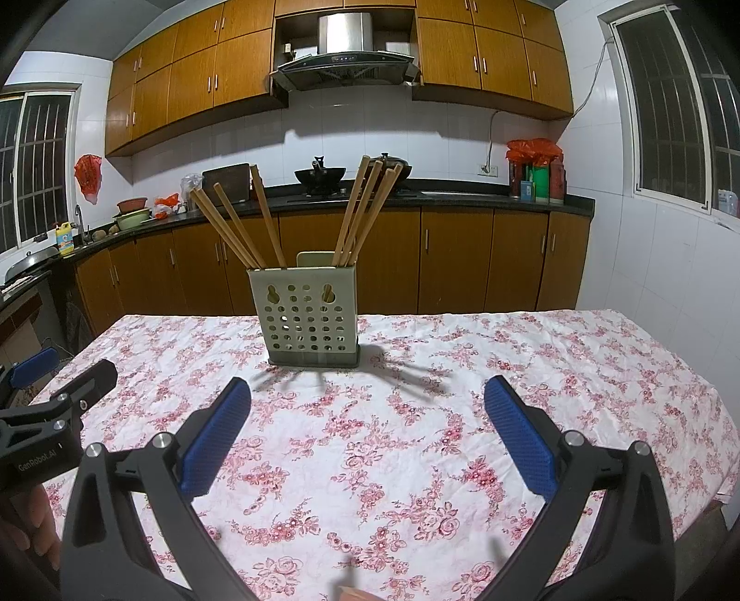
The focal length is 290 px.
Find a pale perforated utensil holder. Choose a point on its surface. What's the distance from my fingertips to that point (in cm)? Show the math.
Where the fingertips would meet: at (370, 380), depth ≈ 12.9 cm
Pale perforated utensil holder: at (306, 305), depth ≈ 34.2 cm
Forward = object depth − fingertip depth = 34.2 − 12.9 = 21.3 cm
Right of the fingertips ≈ -7.6 cm
Down from the fingertips ≈ -3.2 cm
Total distance = √(forward² + right² + down²) = √(21.3² + (-7.6)² + (-3.2)²) = 22.8 cm
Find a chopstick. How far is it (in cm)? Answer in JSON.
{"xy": [248, 241], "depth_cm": 31.7}
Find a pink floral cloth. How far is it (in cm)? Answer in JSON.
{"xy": [376, 476], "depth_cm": 22.3}
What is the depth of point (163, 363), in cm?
36.8
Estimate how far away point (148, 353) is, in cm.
38.7
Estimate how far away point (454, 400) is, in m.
0.314
